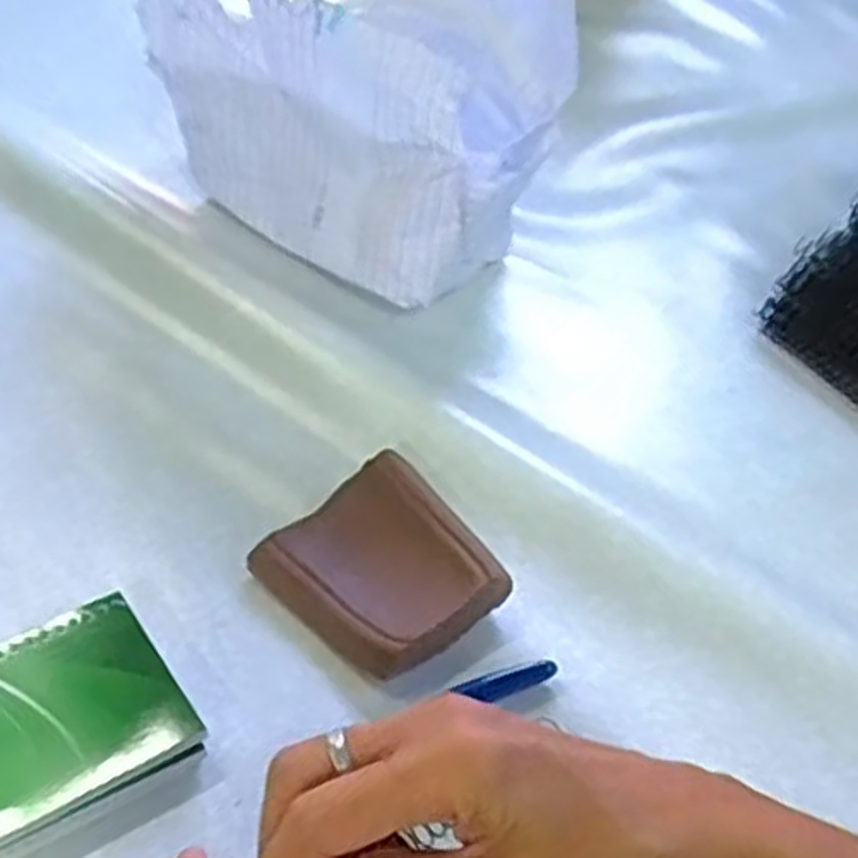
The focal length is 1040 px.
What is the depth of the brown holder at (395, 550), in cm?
46.0
